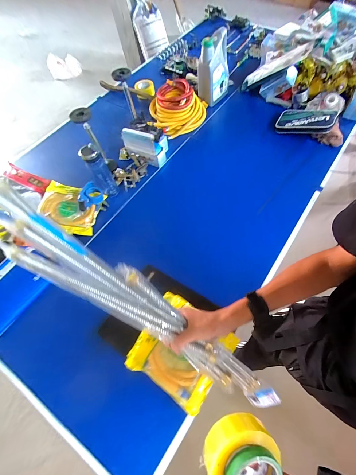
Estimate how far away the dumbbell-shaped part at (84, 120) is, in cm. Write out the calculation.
Endpoints: (79, 107), (112, 173)
Physical span ≈ 35.3 cm
Span in the image = √((112 - 79)² + (173 - 107)²) = 74 px
Focal length ≈ 200 px
Distance = focal length · physical span / span in the image = 200 · 35.3 / 74 = 95.4 cm
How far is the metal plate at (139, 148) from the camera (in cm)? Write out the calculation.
Endpoints: (122, 140), (160, 149)
Physical span ≈ 19.8 cm
Span in the image = √((160 - 122)² + (149 - 140)²) = 39 px
Distance = focal length · physical span / span in the image = 200 · 19.8 / 39 = 101.5 cm
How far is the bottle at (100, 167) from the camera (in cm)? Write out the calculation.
Endpoints: (84, 145), (112, 196)
Physical span ≈ 25.9 cm
Span in the image = √((112 - 84)² + (196 - 145)²) = 58 px
Distance = focal length · physical span / span in the image = 200 · 25.9 / 58 = 89.3 cm
